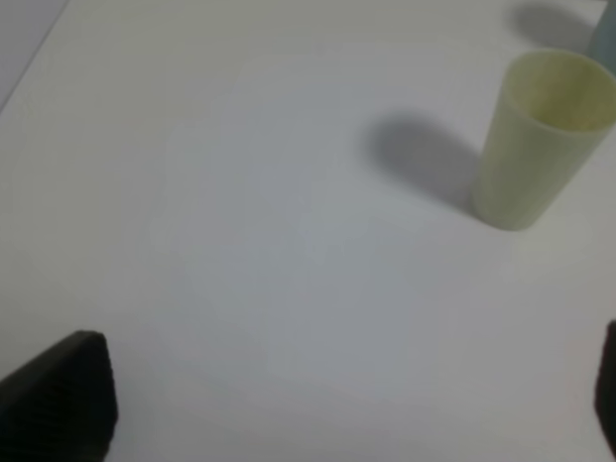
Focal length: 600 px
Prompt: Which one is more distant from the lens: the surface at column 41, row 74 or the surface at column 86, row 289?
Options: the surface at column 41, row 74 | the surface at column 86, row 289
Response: the surface at column 41, row 74

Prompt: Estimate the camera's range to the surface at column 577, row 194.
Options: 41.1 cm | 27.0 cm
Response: 41.1 cm

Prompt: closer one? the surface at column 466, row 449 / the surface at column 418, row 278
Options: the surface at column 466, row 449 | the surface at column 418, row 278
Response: the surface at column 466, row 449

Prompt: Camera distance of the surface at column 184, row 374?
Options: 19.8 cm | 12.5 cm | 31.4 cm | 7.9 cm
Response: 31.4 cm

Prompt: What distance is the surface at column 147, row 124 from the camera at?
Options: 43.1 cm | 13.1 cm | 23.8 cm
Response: 43.1 cm

